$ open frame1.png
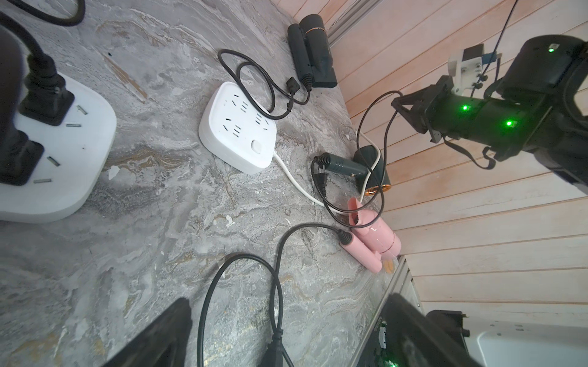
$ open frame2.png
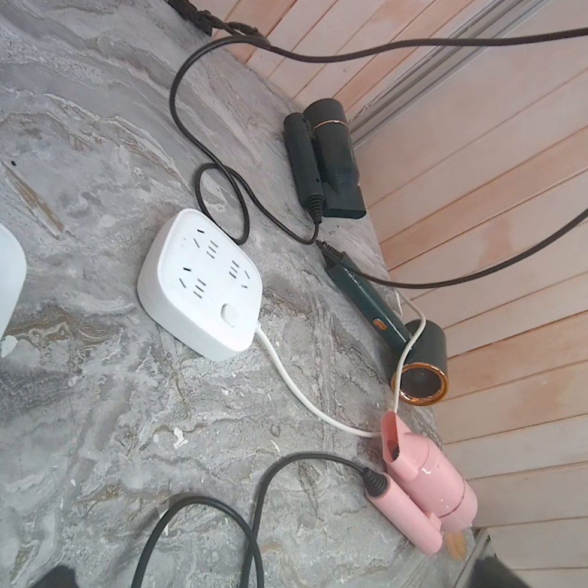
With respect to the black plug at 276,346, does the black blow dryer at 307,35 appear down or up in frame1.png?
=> up
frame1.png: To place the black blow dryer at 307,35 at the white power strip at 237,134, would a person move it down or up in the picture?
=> down
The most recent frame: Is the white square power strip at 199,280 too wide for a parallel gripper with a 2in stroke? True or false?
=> true
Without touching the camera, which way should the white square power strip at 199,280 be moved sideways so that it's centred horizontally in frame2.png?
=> right
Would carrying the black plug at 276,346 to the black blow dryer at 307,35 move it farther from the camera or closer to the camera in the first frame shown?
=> farther
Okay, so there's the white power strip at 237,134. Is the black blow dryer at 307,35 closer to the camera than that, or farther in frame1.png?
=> farther
